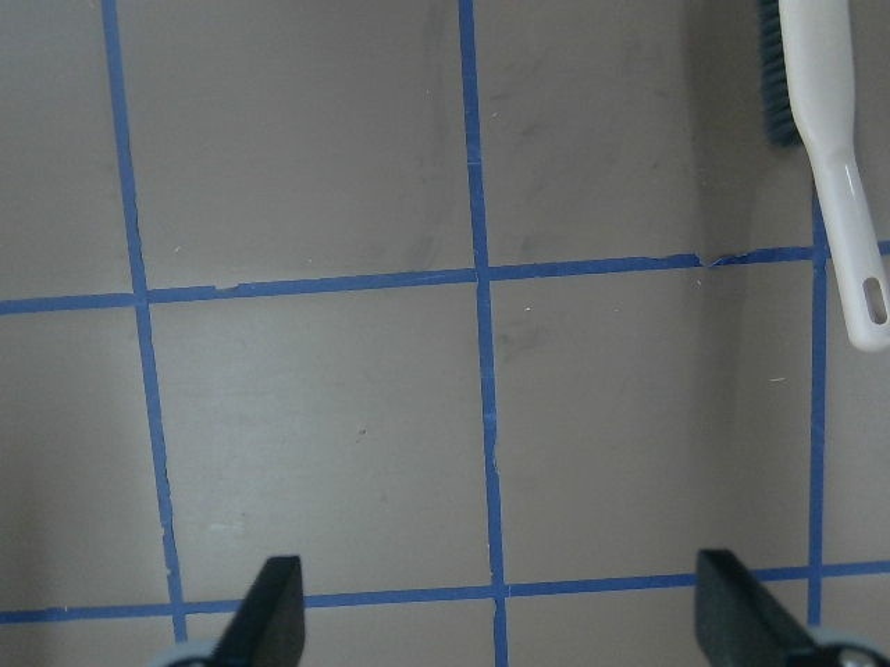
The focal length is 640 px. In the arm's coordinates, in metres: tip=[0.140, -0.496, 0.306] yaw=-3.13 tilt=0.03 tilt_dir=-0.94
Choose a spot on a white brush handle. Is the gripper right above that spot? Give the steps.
White brush handle: at (816, 42)
Where the gripper would land: (475, 386)
Offset right in the image ≈ 0.206 m
Offset up in the image ≈ 0.214 m
Image right, in the arm's axes = (cos(yaw), sin(yaw)) = (cos(-3.13), sin(-3.13)) = (-1.000, -0.012)
Image up, in the arm's axes = (-sin(yaw), cos(yaw)) = (0.012, -1.000)
Move = offset right × image right + offset up × image up = 0.206 × (-1.000, -0.012) + 0.214 × (0.012, -1.000) = (-0.203, -0.216) m
Goal = tip + move = (0.140, -0.496) + (-0.203, -0.216) = (-0.063, -0.712) m
Length of the move = √((-0.203)² + (-0.216)²) = 0.296 m
Lined up (within 0.02 m)? 0.296 ≥ 0.02, so no
